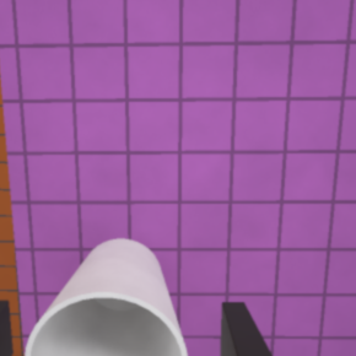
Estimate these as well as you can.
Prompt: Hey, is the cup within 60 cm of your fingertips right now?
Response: Yes.

